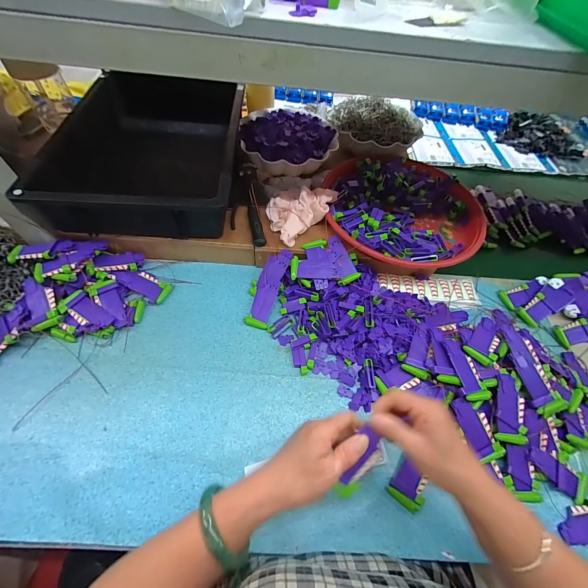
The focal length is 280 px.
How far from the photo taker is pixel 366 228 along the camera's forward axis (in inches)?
20.32

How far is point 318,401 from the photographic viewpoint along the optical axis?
0.432 m

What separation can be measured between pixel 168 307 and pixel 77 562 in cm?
48.8

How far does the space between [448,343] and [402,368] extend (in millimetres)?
80

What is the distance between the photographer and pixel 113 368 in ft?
1.422

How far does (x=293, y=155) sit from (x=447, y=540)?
2.178ft

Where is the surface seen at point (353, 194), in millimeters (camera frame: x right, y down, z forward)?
(123, -204, 579)

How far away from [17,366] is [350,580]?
1.704 ft

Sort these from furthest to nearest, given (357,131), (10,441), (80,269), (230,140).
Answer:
1. (357,131)
2. (230,140)
3. (80,269)
4. (10,441)

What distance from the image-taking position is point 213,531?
0.260 m

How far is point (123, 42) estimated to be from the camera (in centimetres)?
31.7

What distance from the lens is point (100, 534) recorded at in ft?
1.090

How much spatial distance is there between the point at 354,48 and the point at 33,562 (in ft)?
3.181

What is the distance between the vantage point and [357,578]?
0.247 meters

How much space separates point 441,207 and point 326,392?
17.47 inches

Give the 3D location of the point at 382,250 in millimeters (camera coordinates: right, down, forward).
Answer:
(154, -76, 492)

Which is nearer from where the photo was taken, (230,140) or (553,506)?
(553,506)

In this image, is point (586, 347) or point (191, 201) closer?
point (191, 201)

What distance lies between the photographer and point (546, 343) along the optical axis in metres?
0.514

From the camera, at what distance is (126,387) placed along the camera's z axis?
42.1 cm

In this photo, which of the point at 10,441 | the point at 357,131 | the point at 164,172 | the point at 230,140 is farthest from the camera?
the point at 164,172

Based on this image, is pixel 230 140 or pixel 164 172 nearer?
pixel 230 140

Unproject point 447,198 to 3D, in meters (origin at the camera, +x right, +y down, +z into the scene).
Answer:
(0.317, -0.198, 0.583)
